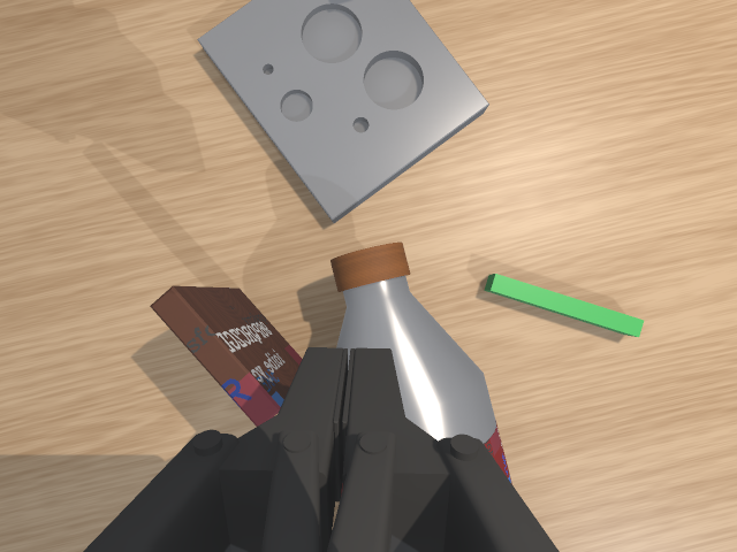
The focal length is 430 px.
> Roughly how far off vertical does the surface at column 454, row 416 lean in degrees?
64°
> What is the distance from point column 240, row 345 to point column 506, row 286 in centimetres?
11.9 cm
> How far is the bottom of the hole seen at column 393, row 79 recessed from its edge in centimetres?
0.6 cm
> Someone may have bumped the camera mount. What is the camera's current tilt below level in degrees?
88°
